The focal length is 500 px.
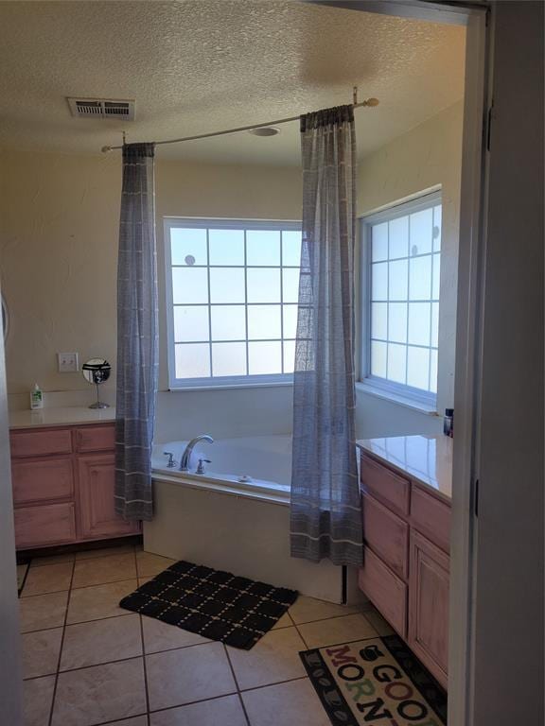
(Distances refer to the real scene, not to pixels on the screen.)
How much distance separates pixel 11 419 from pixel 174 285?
1.35 meters

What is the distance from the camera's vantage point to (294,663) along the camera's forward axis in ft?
6.64

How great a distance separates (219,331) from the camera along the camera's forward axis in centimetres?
366

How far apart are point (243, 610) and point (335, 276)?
5.28 feet

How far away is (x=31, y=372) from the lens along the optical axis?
10.7 feet

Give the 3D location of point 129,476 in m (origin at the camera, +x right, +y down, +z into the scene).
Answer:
(-0.81, 0.64, 2.84)

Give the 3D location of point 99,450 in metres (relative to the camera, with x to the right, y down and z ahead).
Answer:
(-1.00, 0.51, 2.91)

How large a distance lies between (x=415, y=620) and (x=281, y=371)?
7.18ft

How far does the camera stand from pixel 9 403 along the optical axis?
10.5ft

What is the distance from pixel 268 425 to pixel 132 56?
97.2 inches

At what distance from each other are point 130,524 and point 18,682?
5.94ft

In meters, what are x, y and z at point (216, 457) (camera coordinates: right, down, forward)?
(-0.39, 0.65, 3.44)

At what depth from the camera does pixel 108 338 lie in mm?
3357

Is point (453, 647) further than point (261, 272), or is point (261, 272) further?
point (261, 272)

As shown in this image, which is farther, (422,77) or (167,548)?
(167,548)

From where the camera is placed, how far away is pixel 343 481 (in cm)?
225

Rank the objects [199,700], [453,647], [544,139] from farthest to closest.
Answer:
[199,700], [453,647], [544,139]

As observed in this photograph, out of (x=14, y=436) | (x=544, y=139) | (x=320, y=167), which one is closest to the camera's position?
(x=544, y=139)

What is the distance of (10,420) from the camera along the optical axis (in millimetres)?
2881

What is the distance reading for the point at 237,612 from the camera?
2354 mm

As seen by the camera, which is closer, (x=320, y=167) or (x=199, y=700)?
(x=199, y=700)

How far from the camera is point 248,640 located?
7.08 feet

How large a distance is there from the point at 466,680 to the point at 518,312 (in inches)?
31.9
